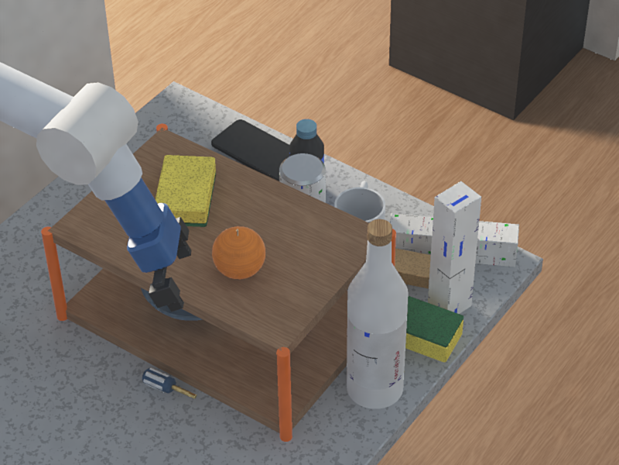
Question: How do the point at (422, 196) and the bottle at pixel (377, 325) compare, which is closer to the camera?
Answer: the bottle at pixel (377, 325)

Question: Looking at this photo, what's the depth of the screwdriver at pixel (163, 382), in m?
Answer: about 2.10 m

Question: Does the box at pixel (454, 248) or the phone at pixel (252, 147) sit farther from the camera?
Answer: the phone

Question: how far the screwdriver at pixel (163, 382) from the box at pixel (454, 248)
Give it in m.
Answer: about 0.43 m

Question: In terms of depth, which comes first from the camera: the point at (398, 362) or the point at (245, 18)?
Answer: the point at (398, 362)

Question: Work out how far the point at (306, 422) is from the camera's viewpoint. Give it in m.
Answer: about 2.08 m

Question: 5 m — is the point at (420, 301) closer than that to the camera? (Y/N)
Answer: Y

